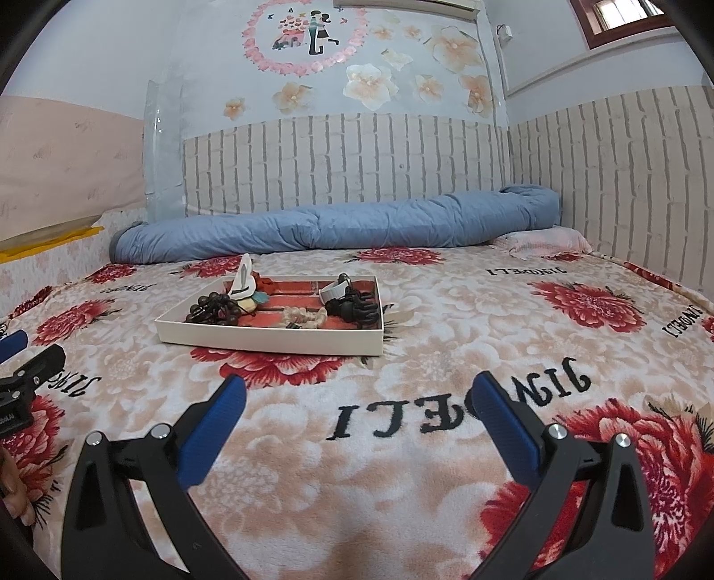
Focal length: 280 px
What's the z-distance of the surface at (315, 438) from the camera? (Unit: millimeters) 196 mm.
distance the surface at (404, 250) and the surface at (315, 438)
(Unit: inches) 30.1 in.
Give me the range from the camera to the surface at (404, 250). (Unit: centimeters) 89.3 cm.
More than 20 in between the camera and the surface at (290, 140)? Yes.
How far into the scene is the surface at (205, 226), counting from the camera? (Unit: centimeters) 93.7 cm.
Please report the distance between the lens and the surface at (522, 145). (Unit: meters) 1.110 m.
